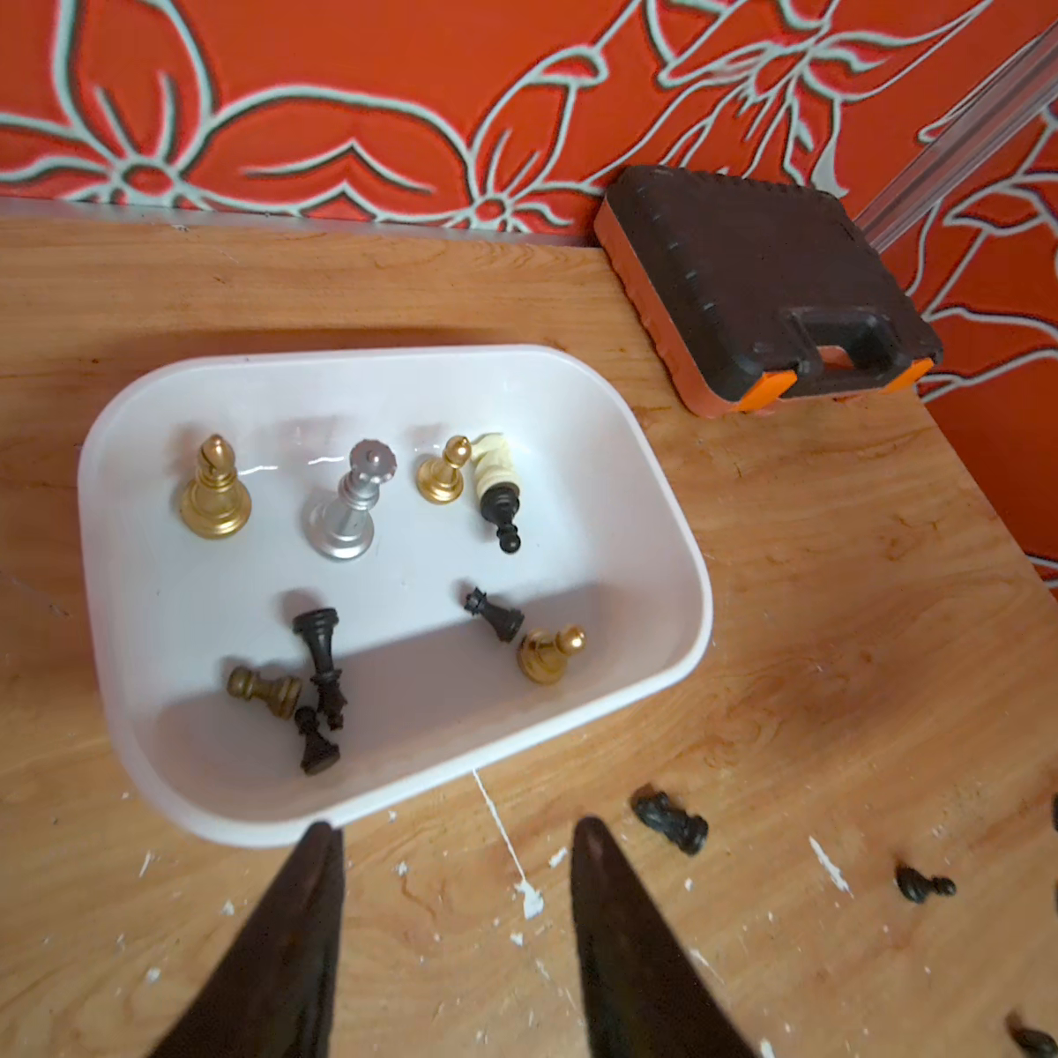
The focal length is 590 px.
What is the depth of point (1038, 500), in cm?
56.6
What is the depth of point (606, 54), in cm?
38.1
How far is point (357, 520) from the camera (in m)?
0.263
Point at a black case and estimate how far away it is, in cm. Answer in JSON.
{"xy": [751, 265], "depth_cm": 43.9}
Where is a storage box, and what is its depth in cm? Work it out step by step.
Position in the image: (423, 697)
Opposite edges: (95, 662), (642, 435)
Size in pixels = √((642 - 95)² + (662 - 435)²) = 592 px
Physical size ≈ 24.9 cm
Distance = focal length · physical size / size in pixels = 590 · 24.9 / 592 = 24.8 cm
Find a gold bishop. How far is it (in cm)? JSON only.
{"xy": [213, 495], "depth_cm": 24.4}
